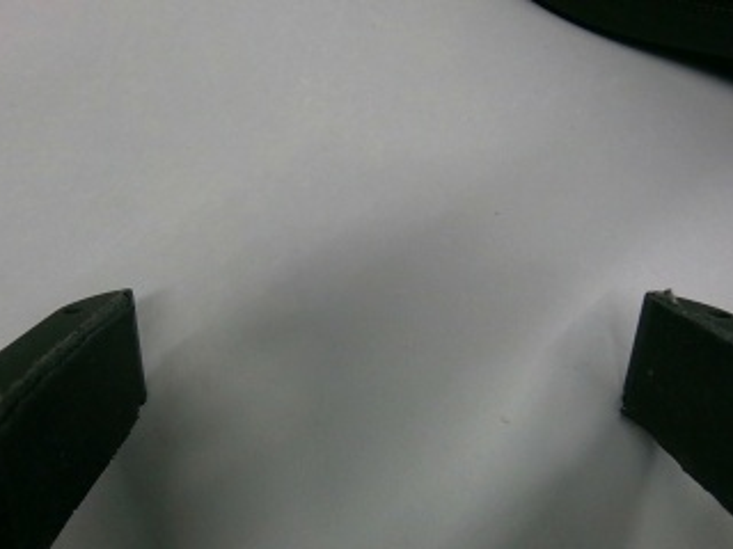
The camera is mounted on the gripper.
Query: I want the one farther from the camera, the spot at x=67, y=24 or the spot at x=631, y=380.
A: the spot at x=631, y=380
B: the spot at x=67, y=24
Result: B
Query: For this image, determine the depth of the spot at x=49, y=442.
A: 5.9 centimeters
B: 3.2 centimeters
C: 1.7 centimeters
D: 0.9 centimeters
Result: A
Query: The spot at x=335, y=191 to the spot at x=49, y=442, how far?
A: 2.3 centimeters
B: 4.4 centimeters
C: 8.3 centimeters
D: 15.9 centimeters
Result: C
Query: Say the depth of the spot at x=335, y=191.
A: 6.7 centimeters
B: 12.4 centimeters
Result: B
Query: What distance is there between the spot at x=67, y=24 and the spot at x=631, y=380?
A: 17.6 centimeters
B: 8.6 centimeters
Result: A
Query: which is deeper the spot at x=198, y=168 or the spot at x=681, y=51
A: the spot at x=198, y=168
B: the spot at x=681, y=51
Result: B
